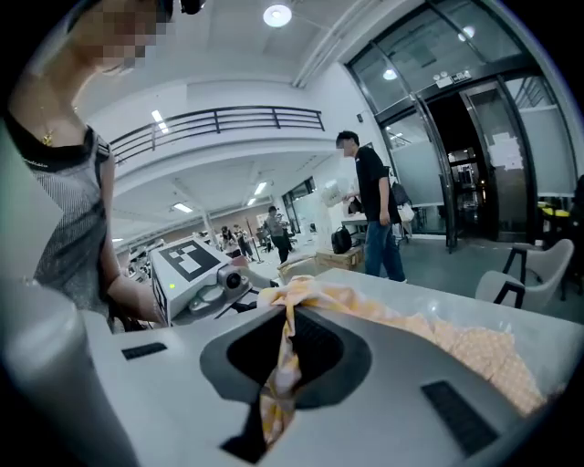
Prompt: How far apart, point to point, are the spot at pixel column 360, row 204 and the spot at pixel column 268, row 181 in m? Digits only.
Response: 2.60

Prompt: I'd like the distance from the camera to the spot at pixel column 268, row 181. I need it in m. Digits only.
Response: 3.82

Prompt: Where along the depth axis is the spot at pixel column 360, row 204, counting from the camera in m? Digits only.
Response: 2.66

